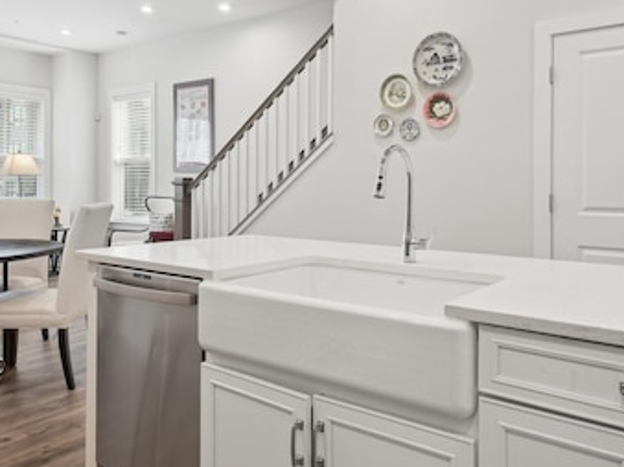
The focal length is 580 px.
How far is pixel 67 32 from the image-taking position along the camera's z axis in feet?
22.7

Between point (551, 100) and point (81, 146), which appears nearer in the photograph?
point (551, 100)

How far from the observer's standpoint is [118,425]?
223cm

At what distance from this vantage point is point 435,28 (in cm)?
350

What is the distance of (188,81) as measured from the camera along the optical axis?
6999 mm

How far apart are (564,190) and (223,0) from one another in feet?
13.4

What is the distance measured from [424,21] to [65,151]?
6071 mm

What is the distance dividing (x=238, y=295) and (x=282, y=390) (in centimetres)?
30

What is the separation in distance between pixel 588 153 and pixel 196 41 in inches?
205

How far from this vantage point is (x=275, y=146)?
4.79m

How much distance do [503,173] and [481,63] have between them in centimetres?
67

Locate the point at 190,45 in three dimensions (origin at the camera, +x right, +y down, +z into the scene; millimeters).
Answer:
(-1478, -2310, 7004)

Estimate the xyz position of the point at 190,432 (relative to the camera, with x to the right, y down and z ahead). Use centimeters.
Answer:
(-40, 66, 196)

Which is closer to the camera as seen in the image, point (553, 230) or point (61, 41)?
point (553, 230)

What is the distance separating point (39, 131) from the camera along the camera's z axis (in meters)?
8.09

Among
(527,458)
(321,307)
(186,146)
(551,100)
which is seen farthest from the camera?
(186,146)

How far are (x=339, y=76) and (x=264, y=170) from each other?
46.7 inches

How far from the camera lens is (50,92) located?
8.12 m

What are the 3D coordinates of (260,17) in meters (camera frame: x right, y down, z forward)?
(-0.57, -2.40, 6.32)

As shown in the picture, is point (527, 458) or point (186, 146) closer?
point (527, 458)

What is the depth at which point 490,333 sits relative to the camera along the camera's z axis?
130 centimetres

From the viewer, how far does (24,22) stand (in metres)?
6.52

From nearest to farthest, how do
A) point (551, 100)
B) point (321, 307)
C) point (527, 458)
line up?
1. point (527, 458)
2. point (321, 307)
3. point (551, 100)
